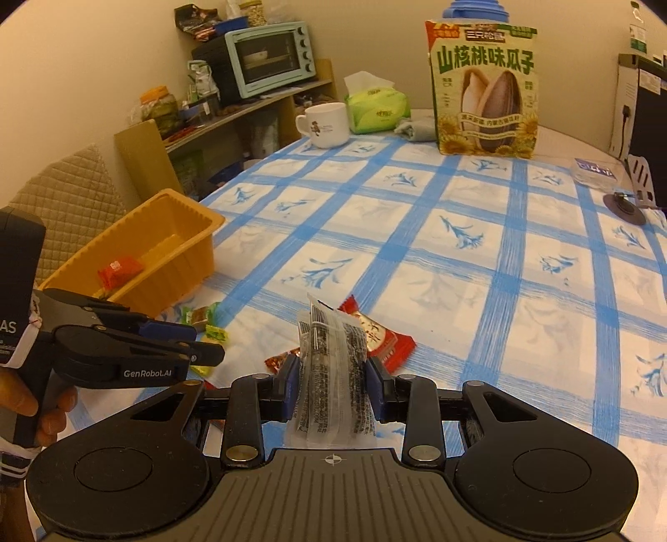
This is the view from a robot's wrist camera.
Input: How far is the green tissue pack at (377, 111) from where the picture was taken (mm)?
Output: 595 mm.
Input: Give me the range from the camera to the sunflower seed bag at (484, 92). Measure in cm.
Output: 39.3 cm.
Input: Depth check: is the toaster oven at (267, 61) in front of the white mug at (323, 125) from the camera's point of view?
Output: No.
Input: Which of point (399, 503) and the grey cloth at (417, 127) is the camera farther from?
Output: The grey cloth at (417, 127).
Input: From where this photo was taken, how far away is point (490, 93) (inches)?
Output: 15.4 in.
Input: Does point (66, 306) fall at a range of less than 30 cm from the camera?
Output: Yes.
